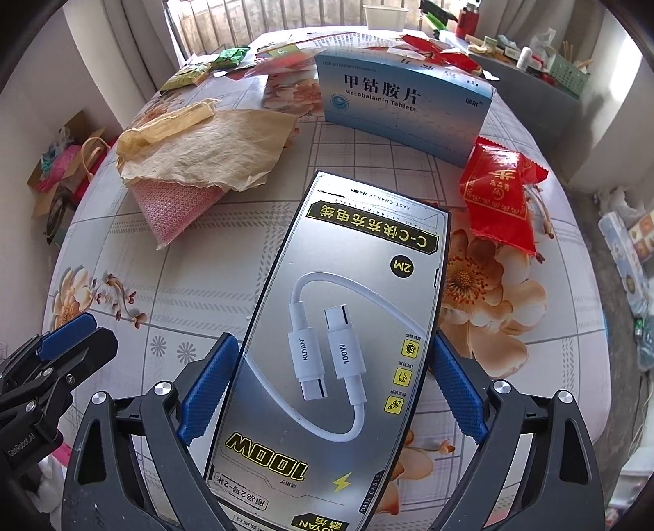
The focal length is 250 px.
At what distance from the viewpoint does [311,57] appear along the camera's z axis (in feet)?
0.510

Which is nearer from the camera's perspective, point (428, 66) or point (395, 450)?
point (395, 450)

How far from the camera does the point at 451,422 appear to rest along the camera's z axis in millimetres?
102

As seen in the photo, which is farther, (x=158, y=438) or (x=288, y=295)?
(x=288, y=295)

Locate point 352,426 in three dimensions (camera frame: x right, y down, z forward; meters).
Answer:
(0.009, 0.062, 0.083)

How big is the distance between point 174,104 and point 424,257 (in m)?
0.405

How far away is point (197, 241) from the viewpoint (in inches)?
6.34

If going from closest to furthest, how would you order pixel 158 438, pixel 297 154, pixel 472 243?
1. pixel 158 438
2. pixel 472 243
3. pixel 297 154

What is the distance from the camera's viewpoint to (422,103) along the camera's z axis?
14.0 cm

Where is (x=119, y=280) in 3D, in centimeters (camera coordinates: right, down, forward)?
(-17.0, 1.1, 15.5)

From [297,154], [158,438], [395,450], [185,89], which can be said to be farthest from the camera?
[185,89]

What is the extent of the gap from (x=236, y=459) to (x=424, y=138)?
0.230m

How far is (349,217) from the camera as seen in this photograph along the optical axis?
0.399 ft

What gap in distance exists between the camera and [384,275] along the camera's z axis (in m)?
0.109

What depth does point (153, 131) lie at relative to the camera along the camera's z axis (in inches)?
6.45

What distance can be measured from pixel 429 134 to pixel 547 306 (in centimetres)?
15.0

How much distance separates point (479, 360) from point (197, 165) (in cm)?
21.3

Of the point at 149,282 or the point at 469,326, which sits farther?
the point at 149,282

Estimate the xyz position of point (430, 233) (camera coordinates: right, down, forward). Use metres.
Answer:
(0.052, -0.016, 0.119)

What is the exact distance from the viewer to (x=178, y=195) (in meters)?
0.146

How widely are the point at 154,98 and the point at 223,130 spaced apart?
1.176 feet

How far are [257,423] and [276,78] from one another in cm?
36.1

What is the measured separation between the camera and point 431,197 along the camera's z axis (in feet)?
0.526
